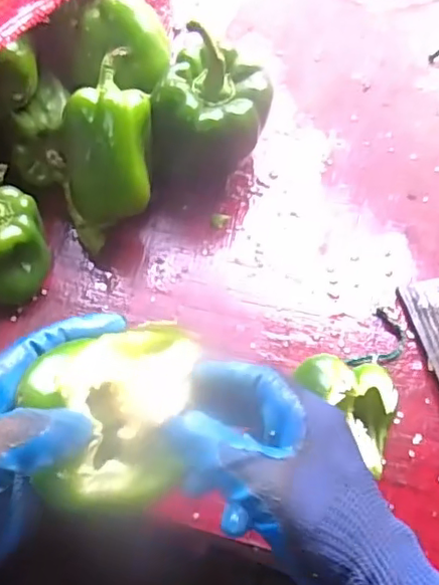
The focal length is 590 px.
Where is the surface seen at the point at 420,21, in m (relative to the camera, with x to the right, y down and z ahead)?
(0.201, -0.271, 0.654)

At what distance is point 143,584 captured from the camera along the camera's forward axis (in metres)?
0.709

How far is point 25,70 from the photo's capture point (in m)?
0.450

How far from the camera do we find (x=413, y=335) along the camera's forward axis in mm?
493

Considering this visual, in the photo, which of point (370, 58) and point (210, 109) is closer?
point (210, 109)

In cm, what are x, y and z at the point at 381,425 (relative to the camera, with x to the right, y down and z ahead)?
(11.7, 9.8, 43.4)

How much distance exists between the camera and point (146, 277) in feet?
1.644

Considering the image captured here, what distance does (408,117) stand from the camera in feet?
1.972

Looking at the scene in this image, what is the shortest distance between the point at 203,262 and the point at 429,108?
277 millimetres

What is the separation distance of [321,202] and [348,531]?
333 mm

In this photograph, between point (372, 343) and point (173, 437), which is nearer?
point (173, 437)

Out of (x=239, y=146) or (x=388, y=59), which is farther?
(x=388, y=59)

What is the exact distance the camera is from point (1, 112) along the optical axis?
477mm

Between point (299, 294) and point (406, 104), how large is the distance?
235mm

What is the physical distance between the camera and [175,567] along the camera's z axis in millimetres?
724

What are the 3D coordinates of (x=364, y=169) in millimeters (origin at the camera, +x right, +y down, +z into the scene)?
(131, -110, 567)

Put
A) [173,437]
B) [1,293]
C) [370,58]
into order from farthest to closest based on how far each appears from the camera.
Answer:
[370,58] > [1,293] > [173,437]

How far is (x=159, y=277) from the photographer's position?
1.648 feet

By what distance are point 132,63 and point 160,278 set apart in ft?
0.572

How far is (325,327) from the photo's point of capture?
1.612 feet

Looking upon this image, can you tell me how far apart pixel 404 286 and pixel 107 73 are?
291mm

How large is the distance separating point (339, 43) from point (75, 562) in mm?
651

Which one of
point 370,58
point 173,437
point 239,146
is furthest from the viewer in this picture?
point 370,58
